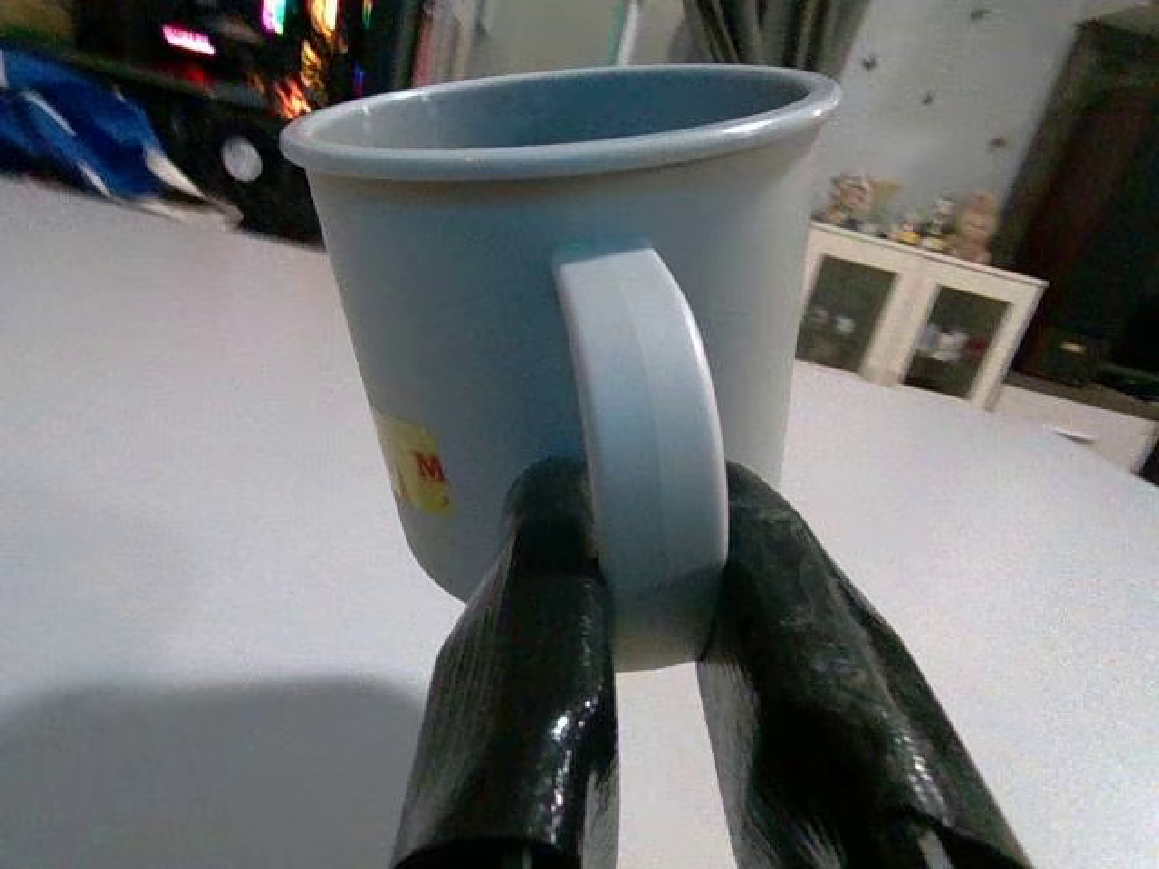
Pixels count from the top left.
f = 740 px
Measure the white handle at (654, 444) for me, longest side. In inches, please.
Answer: about 1.7 inches
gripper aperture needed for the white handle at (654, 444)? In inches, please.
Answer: about 0.5 inches
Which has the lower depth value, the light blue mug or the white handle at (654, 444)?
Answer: the white handle
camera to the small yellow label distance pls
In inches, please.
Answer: about 4.9 inches
